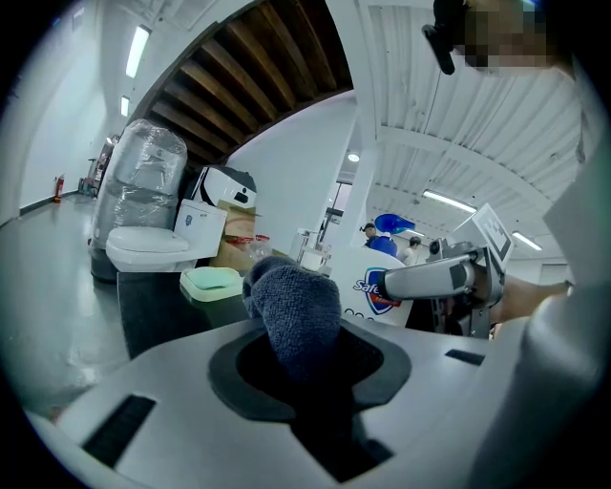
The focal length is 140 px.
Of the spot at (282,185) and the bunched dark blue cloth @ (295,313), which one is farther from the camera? The spot at (282,185).
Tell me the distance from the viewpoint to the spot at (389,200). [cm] 368.3 centimetres.
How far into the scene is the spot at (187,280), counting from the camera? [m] 0.195 metres.
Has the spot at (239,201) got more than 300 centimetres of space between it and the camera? No.
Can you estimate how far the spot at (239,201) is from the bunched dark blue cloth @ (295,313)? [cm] 136.7 centimetres.
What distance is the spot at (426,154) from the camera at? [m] 1.658 metres.
